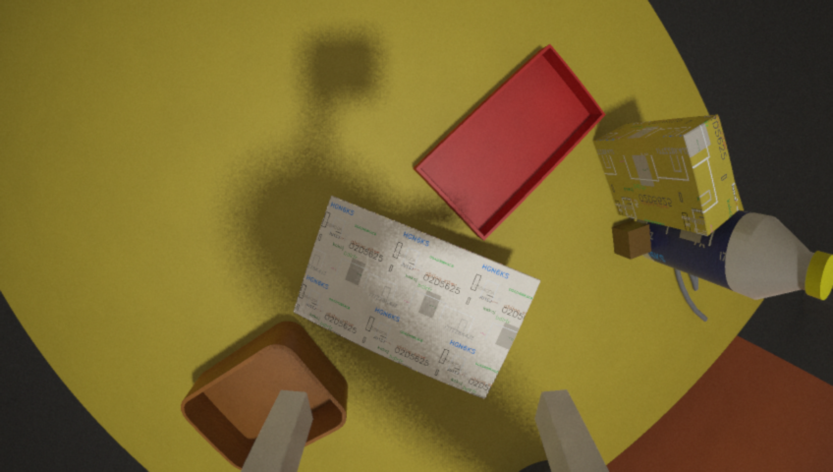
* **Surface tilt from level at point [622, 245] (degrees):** 90
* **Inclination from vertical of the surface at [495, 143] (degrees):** 90
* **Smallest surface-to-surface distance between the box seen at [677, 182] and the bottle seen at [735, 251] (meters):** 0.005
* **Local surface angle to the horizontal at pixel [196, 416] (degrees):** 90
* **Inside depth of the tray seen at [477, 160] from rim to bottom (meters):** 0.018
